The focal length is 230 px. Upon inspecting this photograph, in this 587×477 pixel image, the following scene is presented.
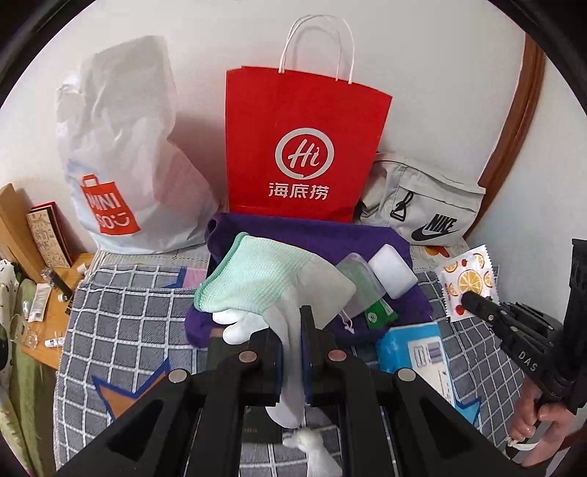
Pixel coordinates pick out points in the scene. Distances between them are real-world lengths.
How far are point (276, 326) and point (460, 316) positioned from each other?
19.3 cm

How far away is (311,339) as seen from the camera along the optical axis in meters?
0.086

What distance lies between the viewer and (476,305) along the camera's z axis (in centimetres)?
15.0

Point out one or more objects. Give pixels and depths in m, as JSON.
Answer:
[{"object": "glove", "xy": [270, 279], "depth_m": 0.122}, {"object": "red bag", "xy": [305, 147], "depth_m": 0.294}, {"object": "white plastic bag", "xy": [124, 153], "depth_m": 0.180}, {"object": "purple cloth", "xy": [311, 235], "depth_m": 0.400}]

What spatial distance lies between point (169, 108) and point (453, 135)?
598mm

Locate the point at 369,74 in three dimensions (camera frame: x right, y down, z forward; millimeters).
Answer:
(147, -335, 298)

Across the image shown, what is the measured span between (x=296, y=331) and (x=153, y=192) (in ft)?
0.758

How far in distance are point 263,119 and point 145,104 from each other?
154 mm

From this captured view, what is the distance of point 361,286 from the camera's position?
0.341 meters

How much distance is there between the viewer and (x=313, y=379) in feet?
0.225

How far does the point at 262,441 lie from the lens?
0.506 feet

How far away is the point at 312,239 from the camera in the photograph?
40.1 cm

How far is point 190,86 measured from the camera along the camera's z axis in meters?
0.279

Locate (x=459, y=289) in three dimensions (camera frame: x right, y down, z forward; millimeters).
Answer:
(166, 33, 173)

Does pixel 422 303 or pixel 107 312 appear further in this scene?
pixel 422 303

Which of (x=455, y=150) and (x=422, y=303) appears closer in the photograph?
(x=422, y=303)

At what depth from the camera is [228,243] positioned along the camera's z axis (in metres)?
0.347

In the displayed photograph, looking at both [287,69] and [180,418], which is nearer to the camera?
[180,418]
